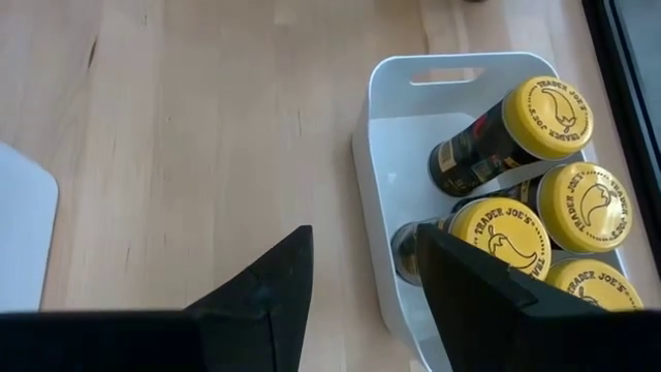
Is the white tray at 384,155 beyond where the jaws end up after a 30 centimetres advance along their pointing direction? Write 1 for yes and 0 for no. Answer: 0
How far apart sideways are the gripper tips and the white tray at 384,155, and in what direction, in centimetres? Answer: I'd say 3.4 centimetres right.
